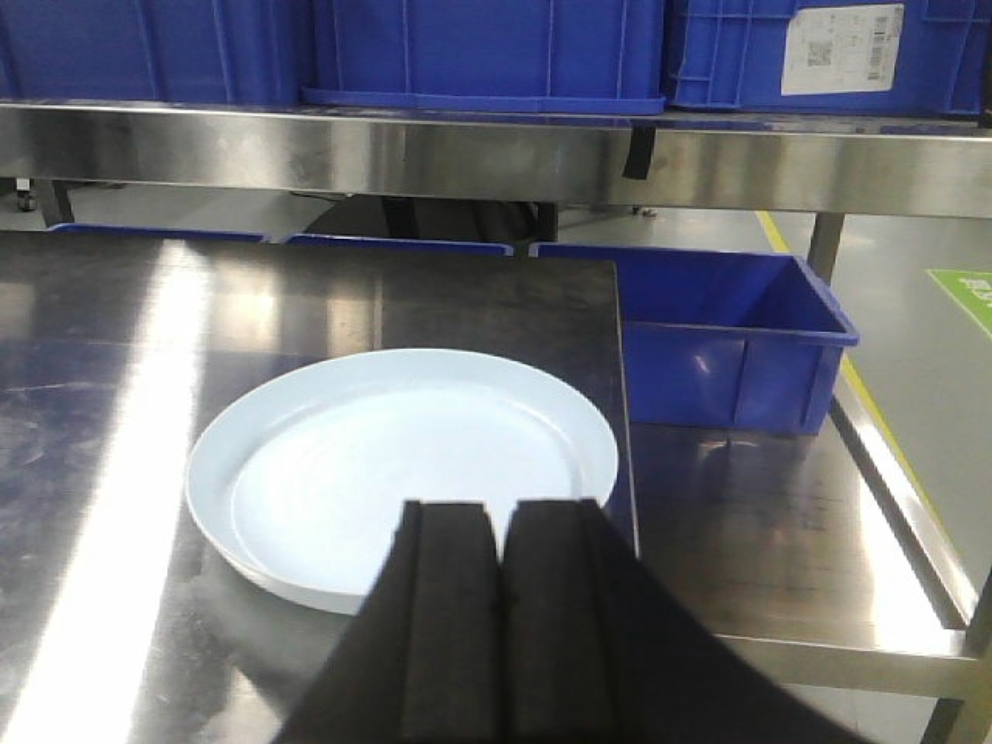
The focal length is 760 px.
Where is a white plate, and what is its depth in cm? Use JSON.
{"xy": [301, 476], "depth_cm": 34.6}
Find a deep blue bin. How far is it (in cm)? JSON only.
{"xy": [735, 337], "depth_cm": 109.3}
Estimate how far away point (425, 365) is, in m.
0.42
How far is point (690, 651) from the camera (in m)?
0.08
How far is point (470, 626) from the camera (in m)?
0.09
